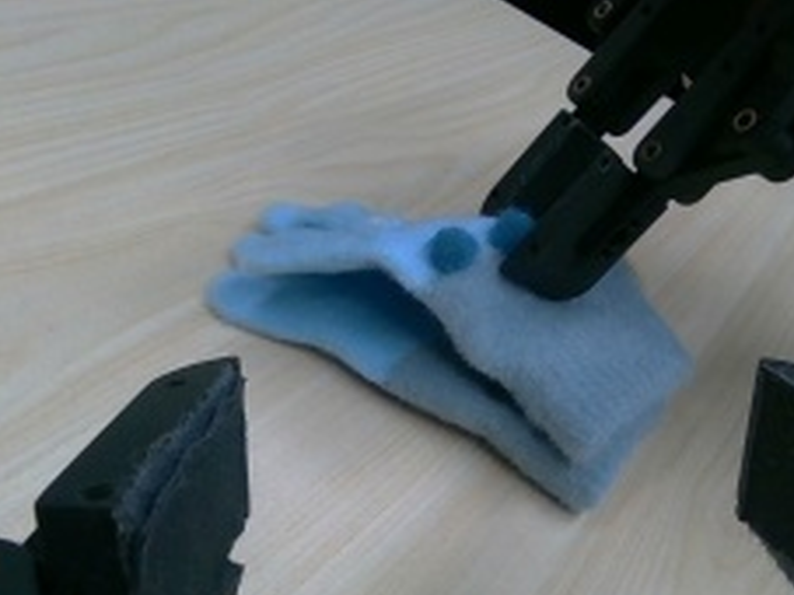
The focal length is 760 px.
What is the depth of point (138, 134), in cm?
26.3
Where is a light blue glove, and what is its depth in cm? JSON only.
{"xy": [550, 376], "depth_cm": 19.1}
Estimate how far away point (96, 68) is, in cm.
28.4
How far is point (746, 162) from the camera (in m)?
0.16
